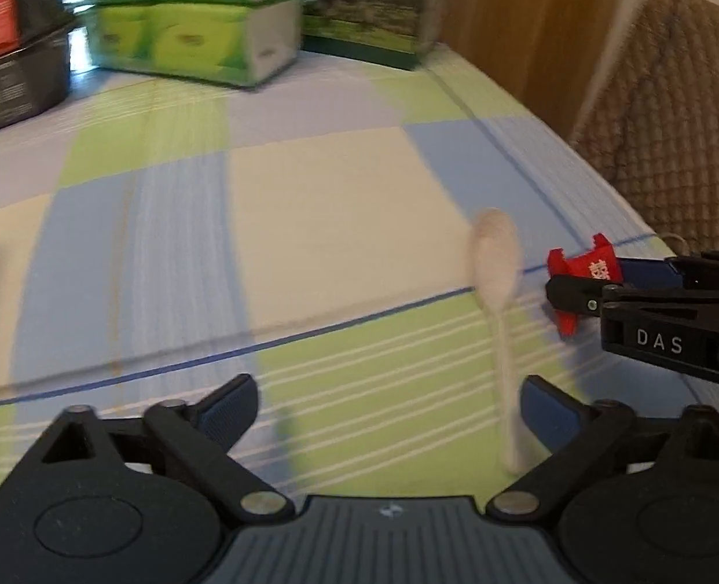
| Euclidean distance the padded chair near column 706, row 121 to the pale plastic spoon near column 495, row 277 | 59.1 centimetres |
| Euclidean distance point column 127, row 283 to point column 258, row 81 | 24.2 centimetres |
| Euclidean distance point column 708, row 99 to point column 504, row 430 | 66.6 centimetres |
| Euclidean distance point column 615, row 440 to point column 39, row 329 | 26.7 centimetres |
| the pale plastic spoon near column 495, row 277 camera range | 23.4 centimetres |
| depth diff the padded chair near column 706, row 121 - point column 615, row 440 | 40.8 centimetres |
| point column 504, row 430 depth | 18.5 centimetres |
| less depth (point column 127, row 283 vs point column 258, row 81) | Point column 127, row 283 |
